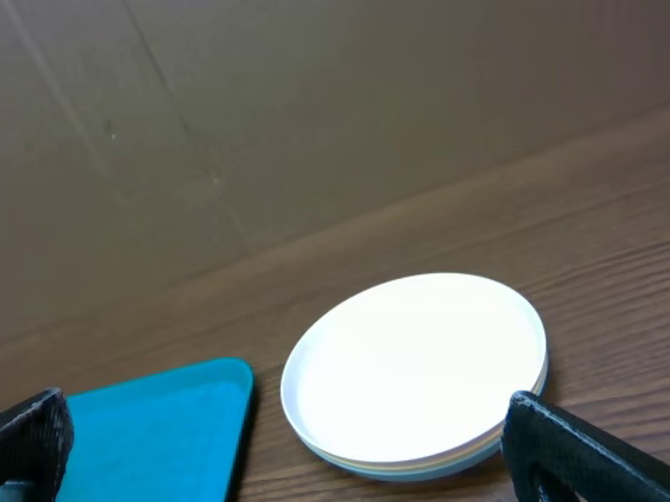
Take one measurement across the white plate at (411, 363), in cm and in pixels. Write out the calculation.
Actual span ≈ 18.0 cm
Opposite edges: (288, 416), (538, 319)
Apparent span = √((538 − 288)² + (416 − 319)²) = 268 px
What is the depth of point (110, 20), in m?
0.545
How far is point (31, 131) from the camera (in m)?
0.611
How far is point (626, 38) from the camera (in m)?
0.505
